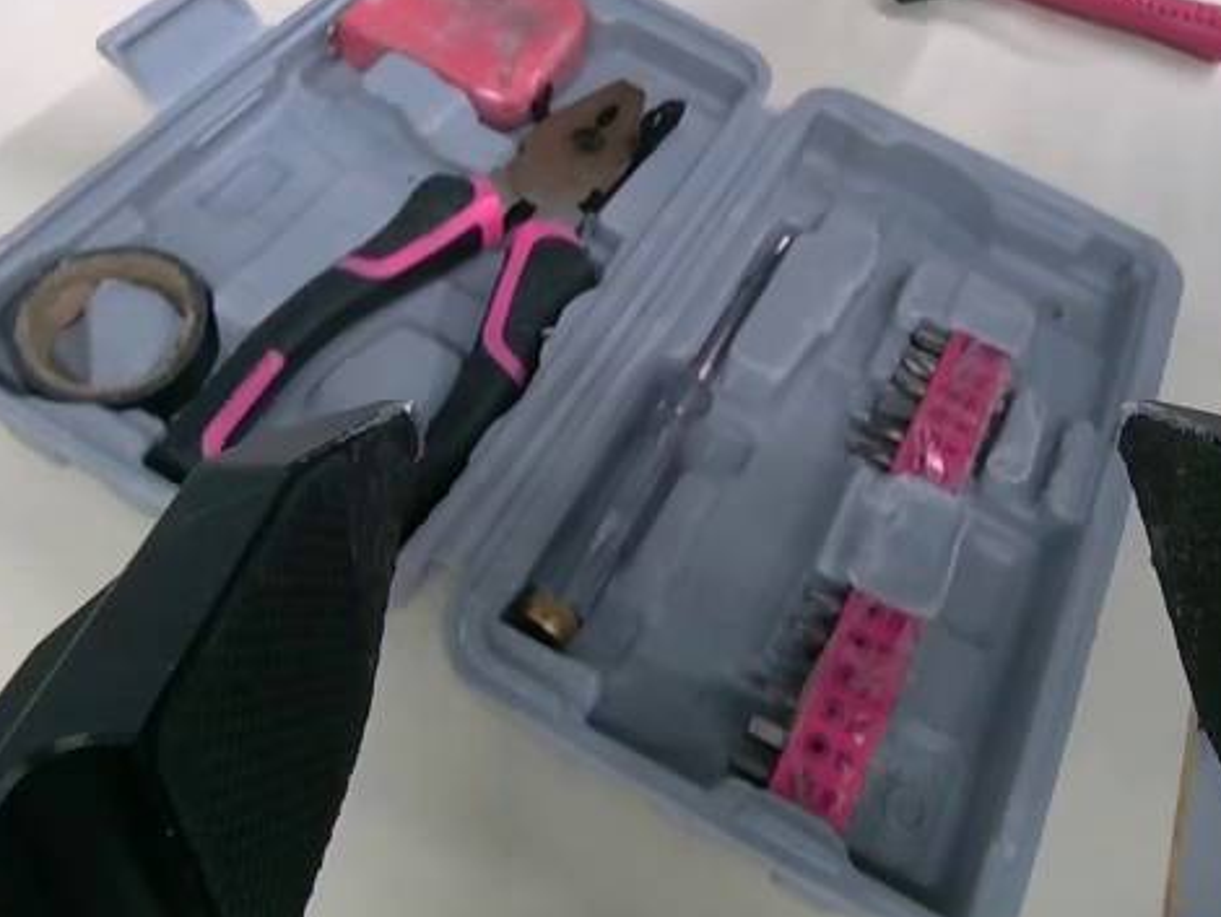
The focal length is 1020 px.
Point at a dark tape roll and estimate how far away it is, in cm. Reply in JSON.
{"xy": [50, 305], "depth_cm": 22.2}
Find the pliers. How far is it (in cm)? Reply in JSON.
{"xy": [531, 203], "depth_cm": 25.5}
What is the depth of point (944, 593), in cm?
21.4
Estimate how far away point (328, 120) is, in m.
0.265
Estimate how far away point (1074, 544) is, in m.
0.230
